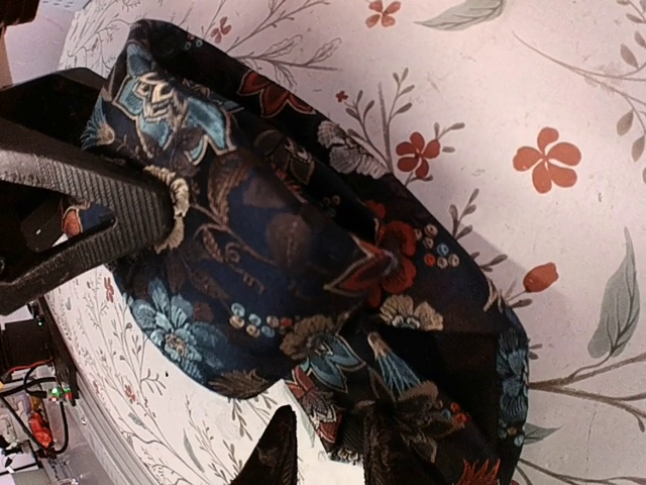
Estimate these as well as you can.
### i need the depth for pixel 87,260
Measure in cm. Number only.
8.1

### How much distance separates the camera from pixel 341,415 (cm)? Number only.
9.5

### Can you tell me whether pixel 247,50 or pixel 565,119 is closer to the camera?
pixel 565,119

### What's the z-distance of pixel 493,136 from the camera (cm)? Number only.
7.9

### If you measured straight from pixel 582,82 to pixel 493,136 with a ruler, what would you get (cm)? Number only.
3.0

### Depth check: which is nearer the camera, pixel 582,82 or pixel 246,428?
pixel 582,82

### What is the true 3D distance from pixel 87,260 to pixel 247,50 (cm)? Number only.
10.2

